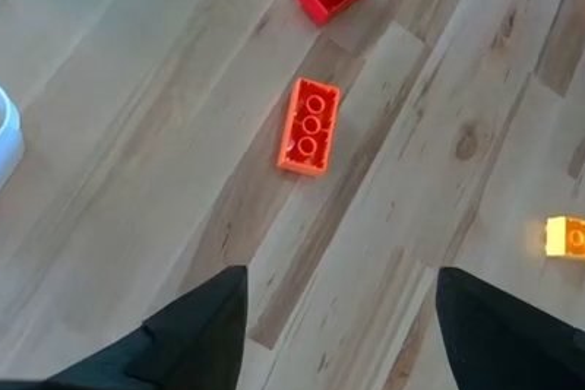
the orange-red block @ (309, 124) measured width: 3.4cm
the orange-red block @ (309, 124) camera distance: 34.8cm
